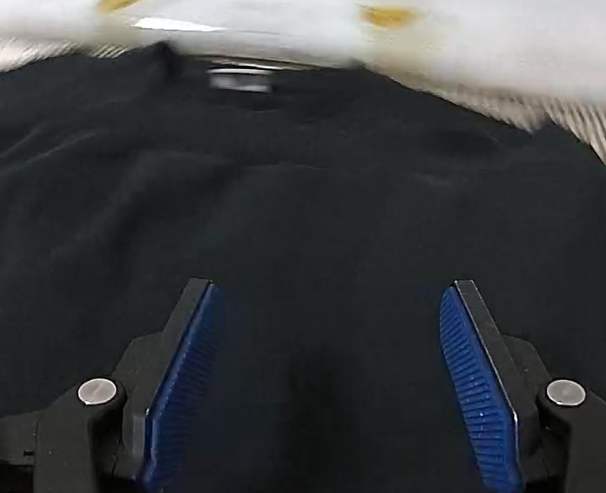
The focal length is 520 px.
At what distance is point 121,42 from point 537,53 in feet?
1.09

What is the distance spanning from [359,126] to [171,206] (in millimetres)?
115

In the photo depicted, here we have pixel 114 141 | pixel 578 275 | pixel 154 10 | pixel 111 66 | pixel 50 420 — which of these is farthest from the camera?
pixel 154 10

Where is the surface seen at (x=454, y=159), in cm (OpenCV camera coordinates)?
(7.9, -4.4, 26.2)

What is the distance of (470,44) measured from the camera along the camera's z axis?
0.35 m

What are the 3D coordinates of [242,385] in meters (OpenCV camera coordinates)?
(-0.020, 0.048, 0.174)

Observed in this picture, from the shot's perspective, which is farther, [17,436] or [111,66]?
[111,66]

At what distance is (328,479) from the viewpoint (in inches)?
5.93

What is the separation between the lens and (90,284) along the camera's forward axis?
7.90 inches

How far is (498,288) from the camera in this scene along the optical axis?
0.20m

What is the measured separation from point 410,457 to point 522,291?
84mm

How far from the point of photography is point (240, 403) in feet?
0.55

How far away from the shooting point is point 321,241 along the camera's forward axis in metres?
0.22

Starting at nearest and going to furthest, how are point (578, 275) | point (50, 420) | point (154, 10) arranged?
point (50, 420) → point (578, 275) → point (154, 10)

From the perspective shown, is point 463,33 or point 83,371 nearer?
point 83,371

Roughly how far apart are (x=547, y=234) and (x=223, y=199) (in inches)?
5.81

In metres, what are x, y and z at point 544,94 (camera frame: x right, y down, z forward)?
(0.181, -0.109, 0.352)

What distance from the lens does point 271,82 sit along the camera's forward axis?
1.060ft

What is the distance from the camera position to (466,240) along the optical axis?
0.716ft

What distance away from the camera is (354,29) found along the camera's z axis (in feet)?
1.20

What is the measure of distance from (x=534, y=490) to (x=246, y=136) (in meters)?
0.24

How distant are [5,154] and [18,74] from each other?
0.11m

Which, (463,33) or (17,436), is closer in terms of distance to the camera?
(17,436)
